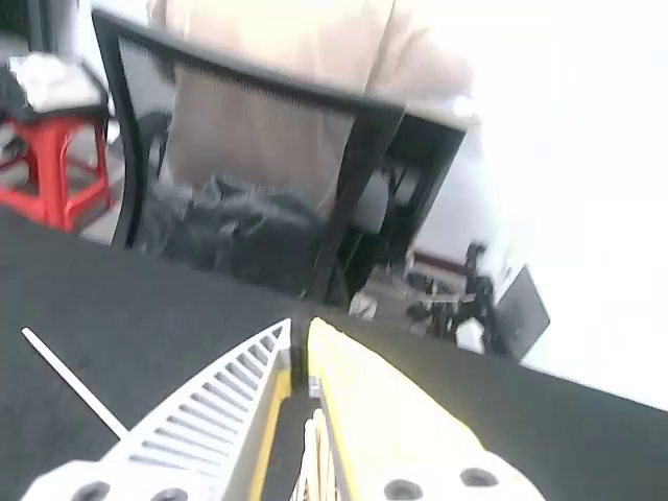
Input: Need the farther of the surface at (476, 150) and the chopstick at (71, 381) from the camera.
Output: The surface at (476, 150).
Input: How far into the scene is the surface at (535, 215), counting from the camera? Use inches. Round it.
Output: About 62 inches.
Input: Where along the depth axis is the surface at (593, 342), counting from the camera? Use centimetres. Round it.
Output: About 113 centimetres.
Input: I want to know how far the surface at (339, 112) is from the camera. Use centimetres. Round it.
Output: About 71 centimetres.
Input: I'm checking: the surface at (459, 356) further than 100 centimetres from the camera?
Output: No.
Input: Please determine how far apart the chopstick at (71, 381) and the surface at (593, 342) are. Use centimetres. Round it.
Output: About 111 centimetres.
